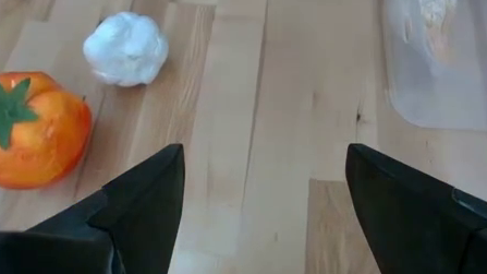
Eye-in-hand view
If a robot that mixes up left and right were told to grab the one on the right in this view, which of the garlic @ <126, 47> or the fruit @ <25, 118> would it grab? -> the fruit
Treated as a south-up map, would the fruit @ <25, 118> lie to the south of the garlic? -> no
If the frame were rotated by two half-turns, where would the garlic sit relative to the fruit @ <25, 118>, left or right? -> right
